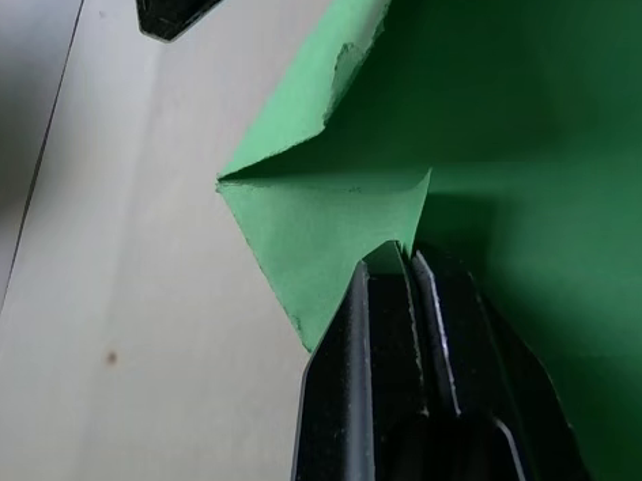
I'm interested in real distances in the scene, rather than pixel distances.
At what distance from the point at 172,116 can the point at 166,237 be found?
0.125ft

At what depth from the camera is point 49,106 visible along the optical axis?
20.6 centimetres

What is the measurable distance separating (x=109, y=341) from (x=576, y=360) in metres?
0.120

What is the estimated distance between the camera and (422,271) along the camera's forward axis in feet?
0.265

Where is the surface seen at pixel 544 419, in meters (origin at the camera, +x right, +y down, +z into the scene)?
(0.026, 0.021, 0.060)

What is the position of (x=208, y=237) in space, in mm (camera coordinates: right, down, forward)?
(-29, -1, 140)

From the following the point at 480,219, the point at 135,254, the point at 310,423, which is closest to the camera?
the point at 310,423

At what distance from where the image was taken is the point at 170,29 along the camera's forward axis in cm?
9.2

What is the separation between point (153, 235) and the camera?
154 millimetres

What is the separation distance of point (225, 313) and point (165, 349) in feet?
0.072

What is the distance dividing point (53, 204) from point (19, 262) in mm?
22

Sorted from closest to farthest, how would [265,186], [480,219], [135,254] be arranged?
1. [480,219]
2. [265,186]
3. [135,254]

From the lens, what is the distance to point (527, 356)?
67 millimetres

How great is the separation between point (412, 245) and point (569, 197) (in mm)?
28

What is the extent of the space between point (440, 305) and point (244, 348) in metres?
0.063

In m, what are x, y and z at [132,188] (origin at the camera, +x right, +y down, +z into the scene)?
(-0.056, -0.016, 0.163)

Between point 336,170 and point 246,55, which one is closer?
point 336,170

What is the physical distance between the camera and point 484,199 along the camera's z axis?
0.312 feet

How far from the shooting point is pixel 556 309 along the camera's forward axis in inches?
3.33

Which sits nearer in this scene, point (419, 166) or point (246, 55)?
point (419, 166)

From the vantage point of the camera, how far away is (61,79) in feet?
0.682

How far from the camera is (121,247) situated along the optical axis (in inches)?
6.26
